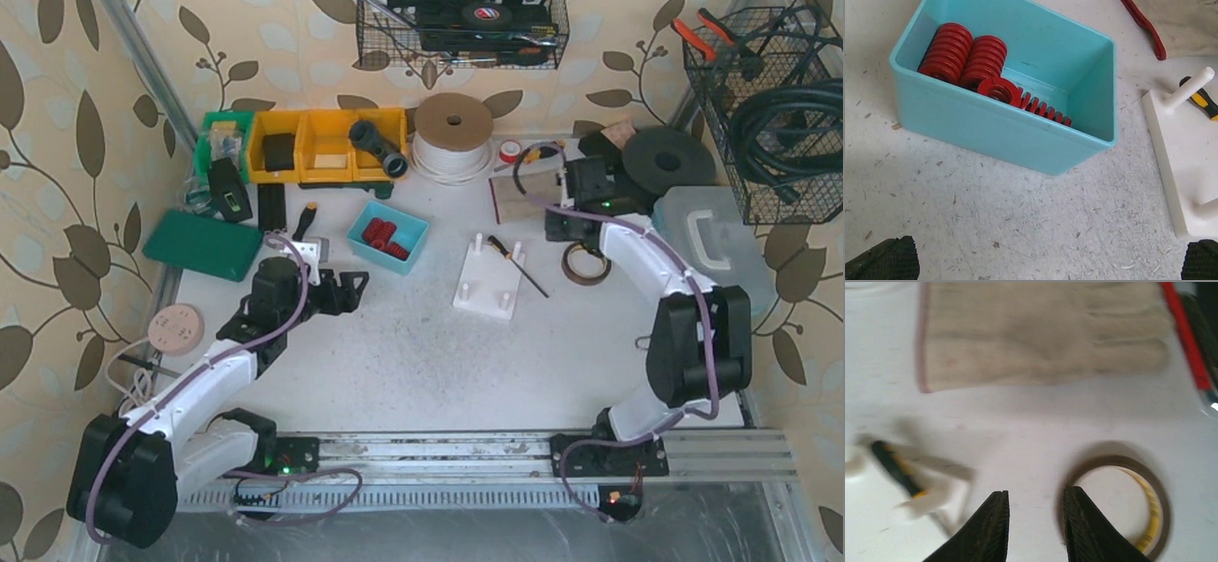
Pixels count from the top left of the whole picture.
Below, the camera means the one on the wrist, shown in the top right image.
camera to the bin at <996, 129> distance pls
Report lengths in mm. approximately 213 mm
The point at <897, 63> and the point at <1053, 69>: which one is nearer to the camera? the point at <897, 63>
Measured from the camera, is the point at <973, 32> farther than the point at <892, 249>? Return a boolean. true
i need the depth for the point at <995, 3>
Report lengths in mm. approximately 250 mm
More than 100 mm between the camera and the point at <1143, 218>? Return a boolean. true
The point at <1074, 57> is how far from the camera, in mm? approximately 280 mm
